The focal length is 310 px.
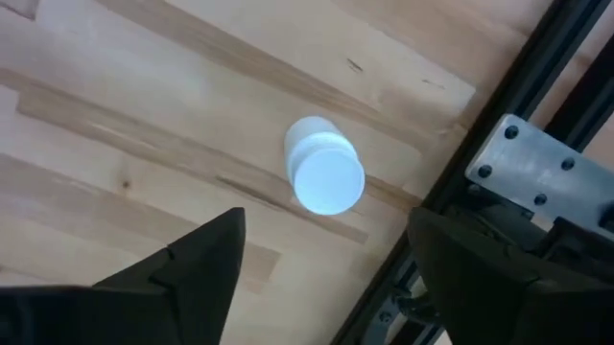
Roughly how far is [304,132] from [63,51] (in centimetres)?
15.2

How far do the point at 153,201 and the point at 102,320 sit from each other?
19.5cm

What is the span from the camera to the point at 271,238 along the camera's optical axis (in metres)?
0.24

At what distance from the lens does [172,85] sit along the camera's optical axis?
7.68 inches

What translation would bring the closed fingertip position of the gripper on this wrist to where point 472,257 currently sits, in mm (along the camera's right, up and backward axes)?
(29, -1, 37)

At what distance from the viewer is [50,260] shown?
0.23 meters

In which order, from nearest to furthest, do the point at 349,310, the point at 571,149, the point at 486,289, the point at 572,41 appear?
the point at 486,289 → the point at 572,41 → the point at 571,149 → the point at 349,310

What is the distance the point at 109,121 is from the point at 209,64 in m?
0.07

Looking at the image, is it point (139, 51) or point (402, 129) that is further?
point (402, 129)

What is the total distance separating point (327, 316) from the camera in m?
0.27

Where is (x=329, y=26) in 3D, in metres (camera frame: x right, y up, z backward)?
(0.015, 0.089, -0.191)

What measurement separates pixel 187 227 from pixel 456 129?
20.6 centimetres

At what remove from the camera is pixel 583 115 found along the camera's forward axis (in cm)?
20.8

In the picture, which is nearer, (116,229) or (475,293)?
(475,293)

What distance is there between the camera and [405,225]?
9.56 inches

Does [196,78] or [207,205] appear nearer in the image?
[196,78]

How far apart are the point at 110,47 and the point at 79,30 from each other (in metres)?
0.02

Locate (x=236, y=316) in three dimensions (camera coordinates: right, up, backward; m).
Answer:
(-0.057, -0.120, -0.258)

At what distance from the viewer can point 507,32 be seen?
0.655ft

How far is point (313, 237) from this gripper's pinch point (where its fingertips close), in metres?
0.13

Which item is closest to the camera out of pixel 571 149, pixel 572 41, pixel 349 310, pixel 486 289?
pixel 486 289

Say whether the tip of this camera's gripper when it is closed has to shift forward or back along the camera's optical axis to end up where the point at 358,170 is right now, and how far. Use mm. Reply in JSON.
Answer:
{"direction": "forward", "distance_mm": 42}

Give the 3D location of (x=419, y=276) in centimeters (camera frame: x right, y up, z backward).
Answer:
(8.7, -8.0, -23.6)

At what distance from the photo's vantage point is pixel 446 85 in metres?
0.21

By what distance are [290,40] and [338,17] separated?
0.03m

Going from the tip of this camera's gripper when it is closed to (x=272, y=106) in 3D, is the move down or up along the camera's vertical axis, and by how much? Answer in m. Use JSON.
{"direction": "up", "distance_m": 0.061}

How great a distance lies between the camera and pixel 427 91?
20.9cm
